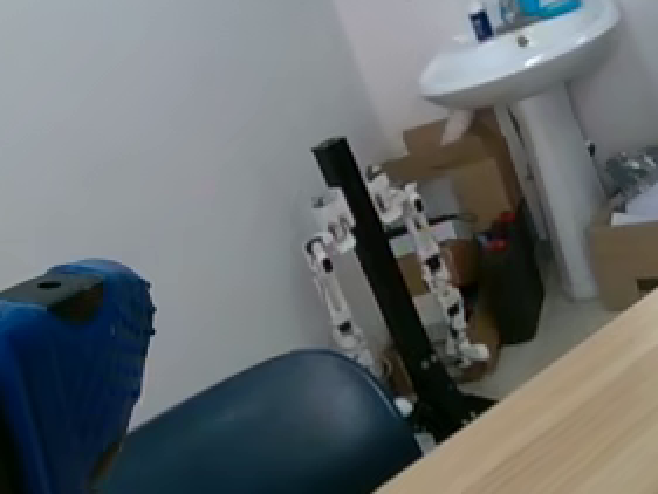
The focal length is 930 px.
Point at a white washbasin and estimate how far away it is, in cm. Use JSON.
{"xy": [518, 66], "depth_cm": 226.3}
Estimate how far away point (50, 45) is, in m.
1.520
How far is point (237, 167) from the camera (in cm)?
196.0
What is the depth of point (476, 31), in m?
2.593
